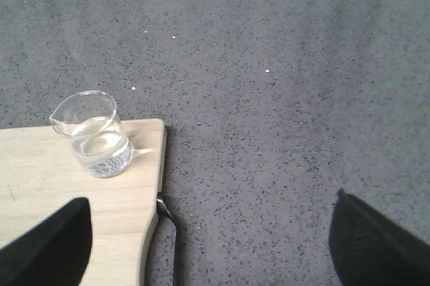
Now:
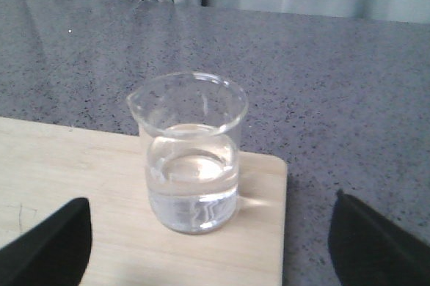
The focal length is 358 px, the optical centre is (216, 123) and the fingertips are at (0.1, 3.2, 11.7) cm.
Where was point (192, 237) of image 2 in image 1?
[109, 179]
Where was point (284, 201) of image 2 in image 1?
[160, 146]
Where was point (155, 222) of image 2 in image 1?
[88, 176]
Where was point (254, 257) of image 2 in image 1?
[143, 181]
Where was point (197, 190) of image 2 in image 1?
[106, 154]
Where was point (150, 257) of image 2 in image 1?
[88, 194]
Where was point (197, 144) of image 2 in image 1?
[98, 130]
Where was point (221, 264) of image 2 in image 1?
[126, 188]
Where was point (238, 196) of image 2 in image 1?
[133, 150]
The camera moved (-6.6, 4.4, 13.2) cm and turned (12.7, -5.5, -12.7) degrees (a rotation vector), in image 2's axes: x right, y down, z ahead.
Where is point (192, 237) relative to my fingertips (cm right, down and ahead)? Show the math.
Same point in image 1: (109, 179)
Lens distortion: small
Without the rotation = (109, 179) rotated by (-12.7, 5.5, 12.7) degrees = (122, 239)
Disparity in x = 122 - 192 = -70 px
Pixels from centre = 122 - 216 = -94 px
Depth = (focal length * move right - pixels from centre * move ahead) / disparity = (358 * (-6.6) - (-94) * 13.2) / (-70) = (-2362.8 - (-1240.8)) / (-70) = -1122 / (-70) = 16.0 cm
Right of the camera = (x - centre x) * depth / focal length = (192 - 216) * 16.0 / 358 = -1.1 cm
Down from the camera = (y - centre y) * depth / focal length = (237 - 123) * 16.0 / 358 = 5.1 cm
From the fingertips = (right, down, depth) - fingertips = (-1.1, 5.1, 16.0) - (0.1, 3.2, 11.7) = (-1.2, 1.9, 4.3) cm
Would closing now pinch that exact spot? no
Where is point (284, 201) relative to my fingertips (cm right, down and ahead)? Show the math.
Same point in image 1: (160, 146)
Lens distortion: small
Without the rotation = (160, 146) rotated by (-12.7, 5.5, 12.7) degrees = (181, 217)
Disparity in x = 181 - 284 = -103 px
Pixels from centre = 181 - 216 = -35 px
Depth = (focal length * move right - pixels from centre * move ahead) / disparity = (358 * (-6.6) - (-35) * 13.2) / (-103) = (-2362.8 - (-462)) / (-103) = -1900.8 / (-103) = 18.5 cm
Right of the camera = (x - centre x) * depth / focal length = (284 - 216) * 18.5 / 358 = 3.5 cm
Down from the camera = (y - centre y) * depth / focal length = (201 - 123) * 18.5 / 358 = 4.0 cm
From the fingertips = (right, down, depth) - fingertips = (3.5, 4.0, 18.5) - (0.1, 3.2, 11.7) = (3.4, 0.8, 6.8) cm
Would closing now pinch that exact spot? no
